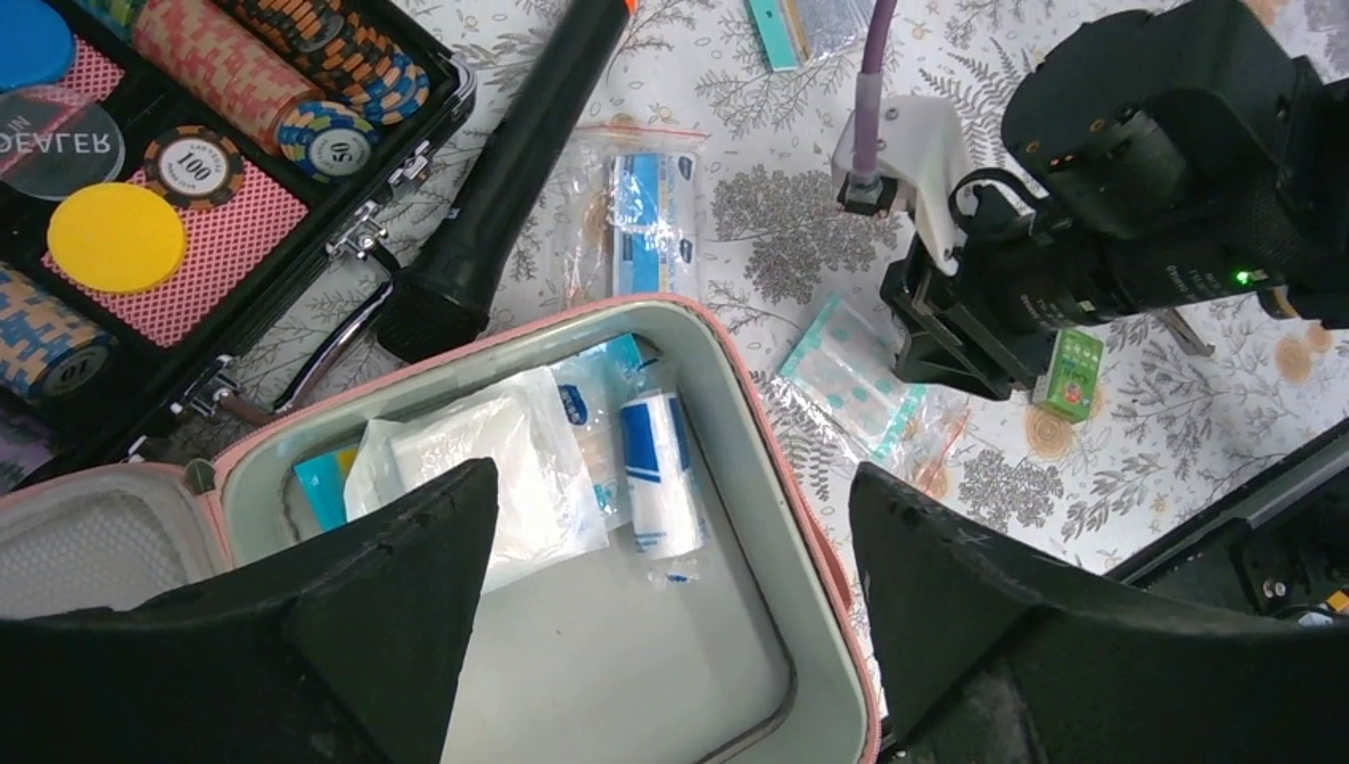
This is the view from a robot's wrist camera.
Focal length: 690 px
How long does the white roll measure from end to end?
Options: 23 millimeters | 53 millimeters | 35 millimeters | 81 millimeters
81 millimeters

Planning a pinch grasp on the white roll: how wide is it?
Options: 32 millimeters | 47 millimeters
32 millimeters

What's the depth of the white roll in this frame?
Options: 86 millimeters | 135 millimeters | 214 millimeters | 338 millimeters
338 millimeters

